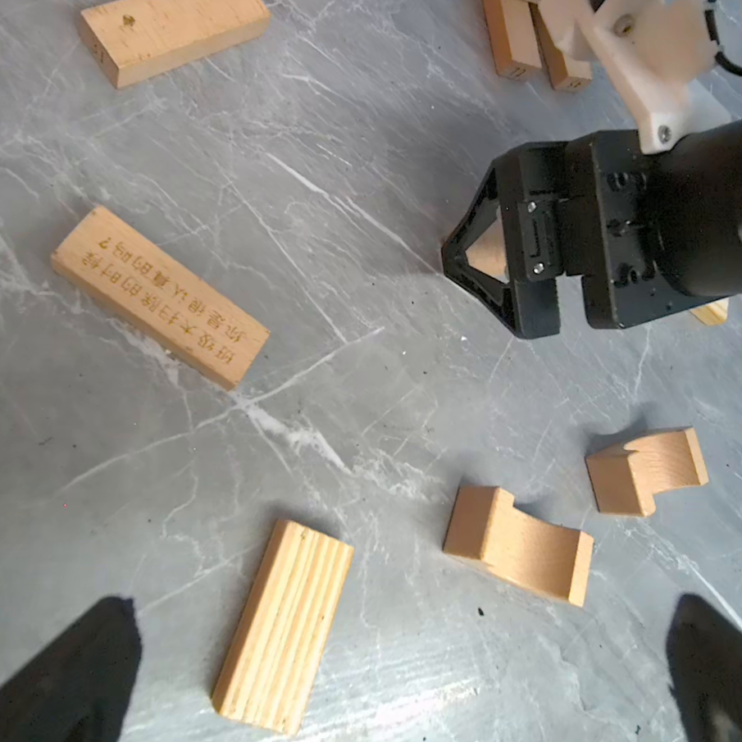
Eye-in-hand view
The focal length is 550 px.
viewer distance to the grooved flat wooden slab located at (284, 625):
19.6 centimetres
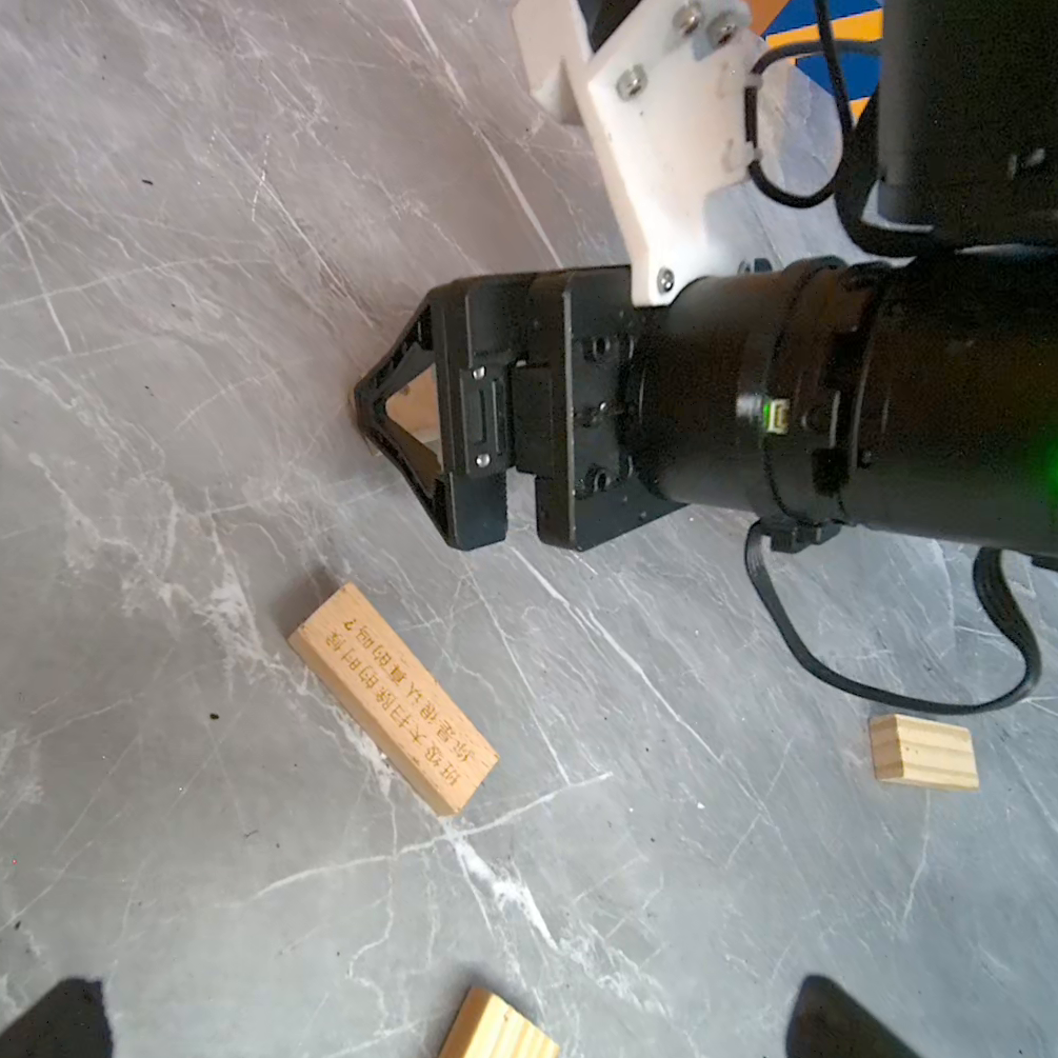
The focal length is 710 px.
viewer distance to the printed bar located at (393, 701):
22.8 centimetres
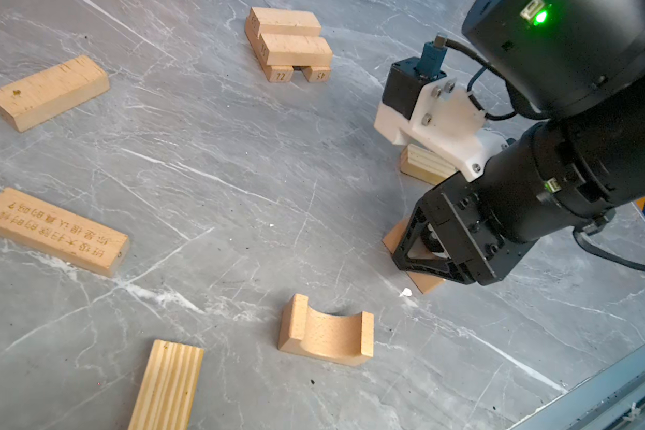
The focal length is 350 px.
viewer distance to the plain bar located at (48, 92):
25.0 centimetres
